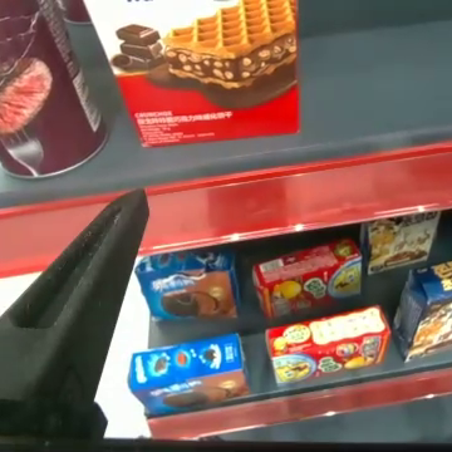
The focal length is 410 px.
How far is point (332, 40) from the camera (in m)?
0.312
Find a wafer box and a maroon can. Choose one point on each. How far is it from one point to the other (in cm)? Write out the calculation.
Wafer box: at (206, 63), depth ≈ 20.3 cm
Maroon can: at (15, 75), depth ≈ 19.5 cm
Difference in the image plane ≈ 9.1 cm
Depth difference = 20.3 - 19.5 = 0.8 cm
Straight-line distance = √(difference in the image plane² + depth difference²) = √(9.1² + 0.8²) = 9.1 cm
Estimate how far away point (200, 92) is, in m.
0.216
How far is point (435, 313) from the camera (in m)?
0.455
